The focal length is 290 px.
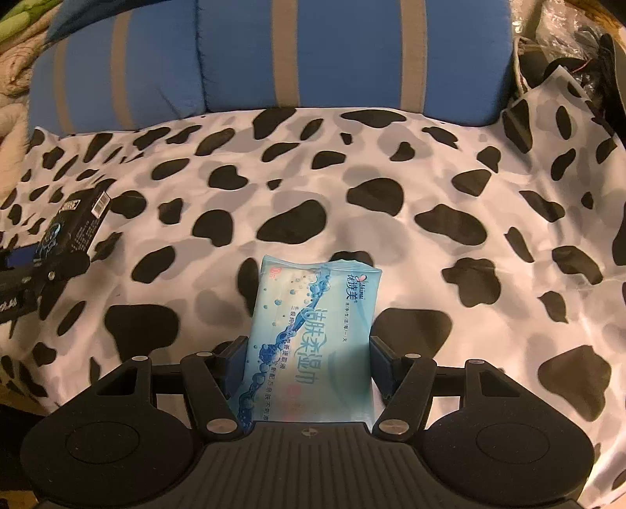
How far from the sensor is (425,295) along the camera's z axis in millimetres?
251

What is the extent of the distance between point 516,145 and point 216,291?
1.630 feet

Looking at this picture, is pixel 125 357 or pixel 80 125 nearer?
pixel 125 357

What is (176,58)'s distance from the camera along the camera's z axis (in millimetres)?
438

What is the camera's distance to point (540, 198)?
311 millimetres

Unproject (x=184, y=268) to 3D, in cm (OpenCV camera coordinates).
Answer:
(-14.0, -0.4, 31.1)

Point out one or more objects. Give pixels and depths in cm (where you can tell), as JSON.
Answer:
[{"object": "cream knitted blanket", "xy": [12, 78]}, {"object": "black pack", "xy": [74, 227], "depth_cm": 16.5}]

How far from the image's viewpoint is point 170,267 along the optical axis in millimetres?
314

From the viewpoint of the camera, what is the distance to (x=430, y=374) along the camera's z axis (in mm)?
81

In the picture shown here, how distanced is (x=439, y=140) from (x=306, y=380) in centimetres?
40.3

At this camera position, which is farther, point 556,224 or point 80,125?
point 80,125

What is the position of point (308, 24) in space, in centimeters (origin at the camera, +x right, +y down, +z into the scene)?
(-0.1, -41.7, 36.4)

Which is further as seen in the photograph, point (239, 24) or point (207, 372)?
point (239, 24)

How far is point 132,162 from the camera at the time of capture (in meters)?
0.43

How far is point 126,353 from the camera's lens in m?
0.25

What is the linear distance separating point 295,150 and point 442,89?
0.926 feet

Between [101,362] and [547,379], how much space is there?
446mm

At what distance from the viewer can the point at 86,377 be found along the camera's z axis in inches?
9.29
